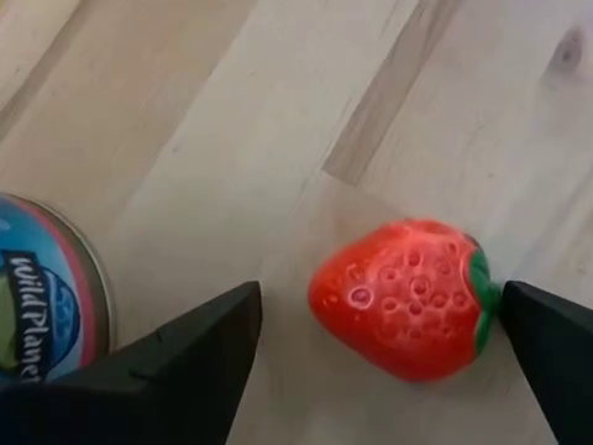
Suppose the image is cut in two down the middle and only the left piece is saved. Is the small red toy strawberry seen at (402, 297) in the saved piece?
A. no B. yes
A.
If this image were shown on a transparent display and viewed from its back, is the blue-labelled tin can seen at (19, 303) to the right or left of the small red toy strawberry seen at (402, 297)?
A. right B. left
A.
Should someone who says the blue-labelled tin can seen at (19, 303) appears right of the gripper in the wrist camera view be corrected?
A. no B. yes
B.
